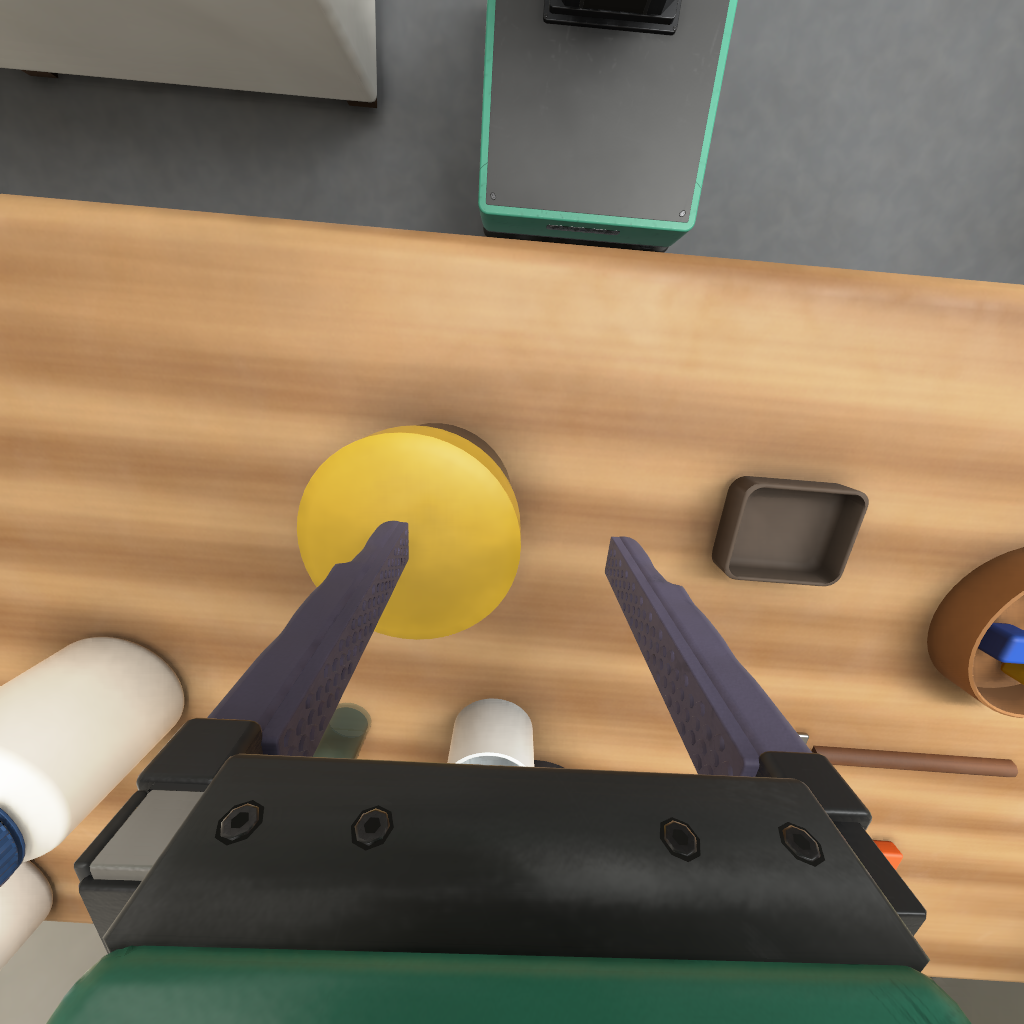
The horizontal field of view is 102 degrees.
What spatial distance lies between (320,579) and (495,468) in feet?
0.34

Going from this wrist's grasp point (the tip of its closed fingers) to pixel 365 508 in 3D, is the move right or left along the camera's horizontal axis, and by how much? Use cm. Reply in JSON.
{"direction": "left", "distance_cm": 6.7}

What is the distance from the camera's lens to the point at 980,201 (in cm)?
92.7

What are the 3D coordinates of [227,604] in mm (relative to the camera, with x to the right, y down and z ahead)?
(-214, 69, 307)

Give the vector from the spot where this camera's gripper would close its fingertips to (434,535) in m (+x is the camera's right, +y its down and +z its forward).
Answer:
(-0.036, -0.003, 0.028)

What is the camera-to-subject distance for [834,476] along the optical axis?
271 millimetres

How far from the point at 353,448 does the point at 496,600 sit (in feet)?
0.33

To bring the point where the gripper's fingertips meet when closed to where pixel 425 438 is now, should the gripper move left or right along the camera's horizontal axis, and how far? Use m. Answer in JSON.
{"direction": "left", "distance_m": 0.038}

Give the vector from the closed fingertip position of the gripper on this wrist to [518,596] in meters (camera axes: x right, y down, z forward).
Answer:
(0.006, 0.048, 0.135)

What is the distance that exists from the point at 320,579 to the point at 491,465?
0.336 ft

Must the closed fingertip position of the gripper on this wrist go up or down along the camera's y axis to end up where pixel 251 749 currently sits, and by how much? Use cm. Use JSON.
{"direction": "down", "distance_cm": 2.4}

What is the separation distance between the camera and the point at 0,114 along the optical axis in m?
0.90

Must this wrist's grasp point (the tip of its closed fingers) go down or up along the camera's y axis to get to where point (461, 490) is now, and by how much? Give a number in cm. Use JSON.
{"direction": "up", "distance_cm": 2.4}

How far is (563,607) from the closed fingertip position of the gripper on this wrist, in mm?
154

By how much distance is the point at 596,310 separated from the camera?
0.789ft

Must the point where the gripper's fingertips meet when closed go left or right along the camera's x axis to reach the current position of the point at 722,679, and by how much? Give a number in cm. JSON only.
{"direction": "right", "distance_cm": 4.8}

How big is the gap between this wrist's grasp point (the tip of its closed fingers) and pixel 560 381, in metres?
0.13

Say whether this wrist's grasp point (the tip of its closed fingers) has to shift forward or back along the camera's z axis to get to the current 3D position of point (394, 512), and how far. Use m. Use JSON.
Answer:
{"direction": "forward", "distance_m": 0.025}

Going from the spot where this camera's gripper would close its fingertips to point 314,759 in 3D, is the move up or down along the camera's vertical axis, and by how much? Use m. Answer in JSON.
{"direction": "down", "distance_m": 0.019}

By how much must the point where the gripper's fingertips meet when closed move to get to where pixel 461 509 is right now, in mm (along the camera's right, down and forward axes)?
(-22, -16, 24)
